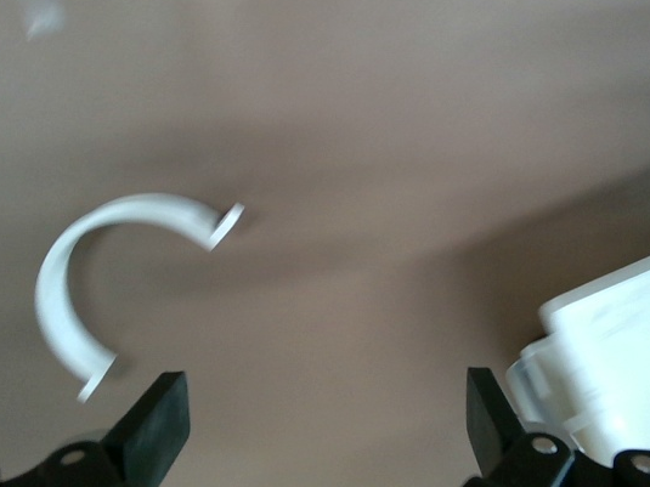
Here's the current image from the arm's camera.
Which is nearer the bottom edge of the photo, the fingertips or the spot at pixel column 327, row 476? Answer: The spot at pixel column 327, row 476.
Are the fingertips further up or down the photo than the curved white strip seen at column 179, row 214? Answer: Down.
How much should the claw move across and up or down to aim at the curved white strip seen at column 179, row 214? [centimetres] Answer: 12.7 cm to the left, then 3.5 cm up.
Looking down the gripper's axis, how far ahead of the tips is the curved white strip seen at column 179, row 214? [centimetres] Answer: 19.6 cm.
